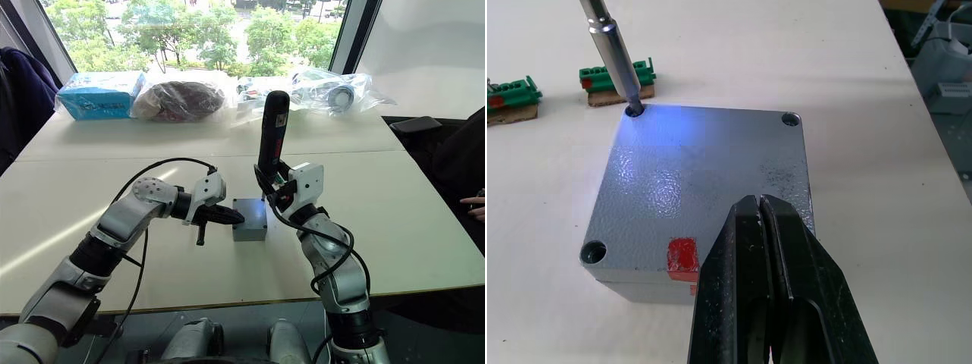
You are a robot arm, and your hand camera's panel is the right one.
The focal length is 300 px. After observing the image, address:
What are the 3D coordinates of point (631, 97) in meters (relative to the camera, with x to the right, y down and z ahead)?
(-0.041, -0.034, 0.123)

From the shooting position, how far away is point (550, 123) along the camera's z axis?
193 mm

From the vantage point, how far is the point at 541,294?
0.139m

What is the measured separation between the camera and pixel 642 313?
0.136 meters

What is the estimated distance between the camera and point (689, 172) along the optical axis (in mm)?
113

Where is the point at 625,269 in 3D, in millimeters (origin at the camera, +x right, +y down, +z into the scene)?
(-33, 28, 94)

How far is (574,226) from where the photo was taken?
156mm

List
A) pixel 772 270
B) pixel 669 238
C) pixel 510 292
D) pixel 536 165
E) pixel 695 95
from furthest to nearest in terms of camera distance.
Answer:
1. pixel 695 95
2. pixel 536 165
3. pixel 510 292
4. pixel 669 238
5. pixel 772 270

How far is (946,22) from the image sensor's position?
3.605 feet

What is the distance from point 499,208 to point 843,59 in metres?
0.257

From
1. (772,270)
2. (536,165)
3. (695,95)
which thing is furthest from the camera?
(695,95)

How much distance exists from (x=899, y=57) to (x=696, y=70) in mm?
167

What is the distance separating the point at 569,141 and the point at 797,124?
143 millimetres

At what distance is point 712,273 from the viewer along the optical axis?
0.066 metres

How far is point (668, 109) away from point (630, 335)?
0.332ft

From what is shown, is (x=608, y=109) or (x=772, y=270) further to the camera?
(x=608, y=109)

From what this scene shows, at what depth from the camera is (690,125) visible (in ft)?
0.411

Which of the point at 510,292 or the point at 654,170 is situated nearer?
the point at 654,170

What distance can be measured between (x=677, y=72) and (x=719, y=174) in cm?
14.0

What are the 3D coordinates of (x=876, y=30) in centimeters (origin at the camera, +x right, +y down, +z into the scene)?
(13.1, -13.4, 26.3)

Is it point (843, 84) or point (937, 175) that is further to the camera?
point (843, 84)

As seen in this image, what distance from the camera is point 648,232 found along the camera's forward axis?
9.9 centimetres

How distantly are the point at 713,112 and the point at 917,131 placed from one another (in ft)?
0.513
